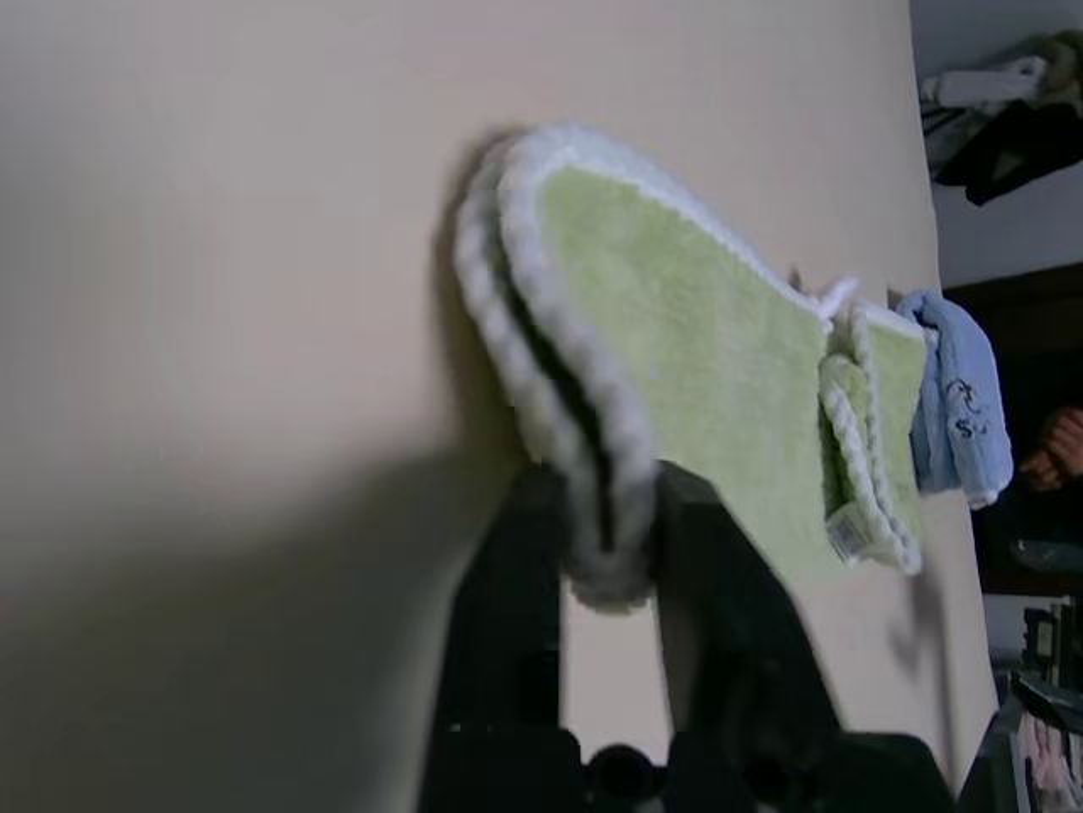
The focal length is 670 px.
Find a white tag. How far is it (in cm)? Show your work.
Pixel: (848, 532)
Opposite edges: (838, 511), (861, 560)
Apparent size = √((861 - 838)² + (560 - 511)²) = 54 px
Real size ≈ 2.6 cm
Distance from the camera = focal length · real size / apparent size = 670 · 2.6 / 54 = 32.3 cm
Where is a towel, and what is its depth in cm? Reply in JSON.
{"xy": [960, 441], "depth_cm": 51.9}
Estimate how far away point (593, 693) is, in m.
0.164
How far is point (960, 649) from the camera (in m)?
0.629
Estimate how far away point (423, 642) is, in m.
0.124
